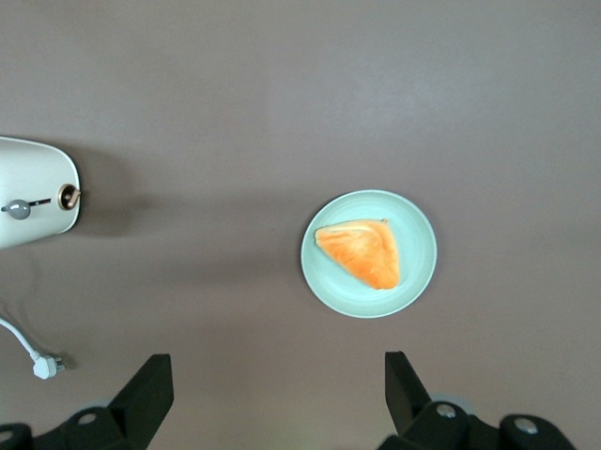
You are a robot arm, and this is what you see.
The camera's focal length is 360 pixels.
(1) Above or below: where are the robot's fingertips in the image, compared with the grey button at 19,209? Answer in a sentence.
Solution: In the image, the robot's fingertips are below the grey button at 19,209.
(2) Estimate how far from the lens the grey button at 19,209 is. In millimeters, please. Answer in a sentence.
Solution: Its depth is about 420 mm.
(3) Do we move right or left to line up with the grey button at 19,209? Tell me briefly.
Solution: Looks like left.
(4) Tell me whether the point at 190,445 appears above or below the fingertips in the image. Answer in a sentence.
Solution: The point at 190,445 appears below the fingertips in the image.
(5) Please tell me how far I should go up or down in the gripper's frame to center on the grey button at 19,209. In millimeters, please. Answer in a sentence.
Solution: Go 38 mm up.
